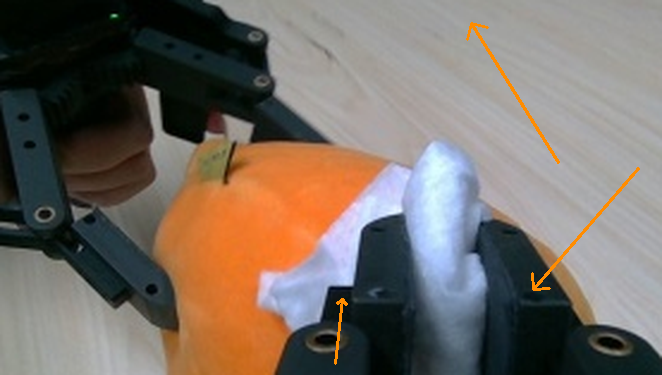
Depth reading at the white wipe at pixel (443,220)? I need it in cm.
9.2 centimetres
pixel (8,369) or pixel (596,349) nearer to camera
pixel (596,349)
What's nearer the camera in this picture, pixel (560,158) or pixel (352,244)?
pixel (352,244)
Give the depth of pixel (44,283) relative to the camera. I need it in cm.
28.2 centimetres
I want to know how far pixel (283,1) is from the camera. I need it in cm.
50.3 centimetres
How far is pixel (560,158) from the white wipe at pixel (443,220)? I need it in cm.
22.1 centimetres
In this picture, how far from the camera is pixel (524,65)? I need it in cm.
35.7 centimetres
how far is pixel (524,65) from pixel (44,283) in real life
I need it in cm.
32.3 centimetres
